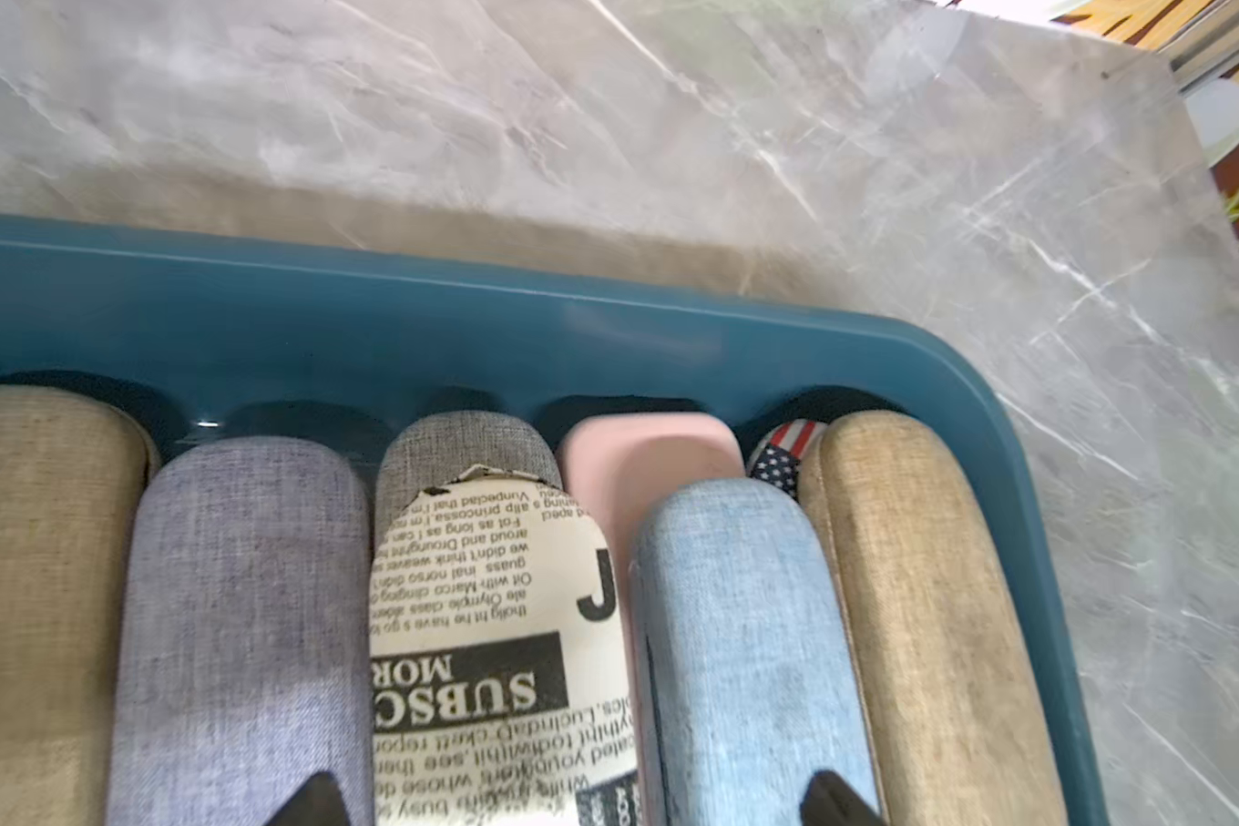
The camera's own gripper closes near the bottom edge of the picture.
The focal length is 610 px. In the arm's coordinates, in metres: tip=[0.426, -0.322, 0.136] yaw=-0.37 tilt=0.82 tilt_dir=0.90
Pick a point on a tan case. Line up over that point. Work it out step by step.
Tan case: pixel (942, 663)
Spot straight below the gripper: (514, 770)
Gap right in the image ≈ 0.126 m
Gap up in the image ≈ 0.021 m
Image right, in the arm's axes = (cos(yaw), sin(yaw)) = (cos(-0.37), sin(-0.37)) = (0.932, -0.362)
Image up, in the arm's axes = (-sin(yaw), cos(yaw)) = (0.362, 0.932)
Move = gap right × image right + gap up × image up = 0.126 × (0.932, -0.362) + 0.021 × (0.362, 0.932) = (0.125, -0.026) m
New position = tip + move = (0.426, -0.322) + (0.125, -0.026) = (0.551, -0.348) m
Length of the move = √(0.125² + (-0.026)²) = 0.128 m
Lined up before moving (within 0.02 m)? 0.128 ≥ 0.02, so no
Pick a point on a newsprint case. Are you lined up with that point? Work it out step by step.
Newsprint case: pixel (497, 680)
Spot straight below the gripper: (514, 770)
Gap right in the image ≈ -0.005 m
Gap up in the image ≈ 0.018 m
Image right, in the arm's axes = (cos(yaw), sin(yaw)) = (cos(-0.37), sin(-0.37)) = (0.932, -0.362)
Image up, in the arm's axes = (-sin(yaw), cos(yaw)) = (0.362, 0.932)
Move = gap right × image right + gap up × image up = -0.005 × (0.932, -0.362) + 0.018 × (0.362, 0.932) = (0.002, 0.019) m
New position = tip + move = (0.426, -0.322) + (0.002, 0.019) = (0.428, -0.303) m
Length of the move = √(0.002² + 0.019²) = 0.019 m
Lined up (within 0.02 m)? 0.019 < 0.02, so yes
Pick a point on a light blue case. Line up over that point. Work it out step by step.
Light blue case: pixel (742, 680)
Spot straight below the gripper: (514, 770)
Gap right in the image ≈ 0.063 m
Gap up in the image ≈ 0.017 m
Image right, in the arm's axes = (cos(yaw), sin(yaw)) = (cos(-0.37), sin(-0.37)) = (0.932, -0.362)
Image up, in the arm's axes = (-sin(yaw), cos(yaw)) = (0.362, 0.932)
Move = gap right × image right + gap up × image up = 0.063 × (0.932, -0.362) + 0.017 × (0.362, 0.932) = (0.065, -0.007) m
New position = tip + move = (0.426, -0.322) + (0.065, -0.007) = (0.491, -0.329) m
Length of the move = √(0.065² + (-0.007)²) = 0.065 m
Lined up before moving (within 0.02 m)? 0.065 ≥ 0.02, so no
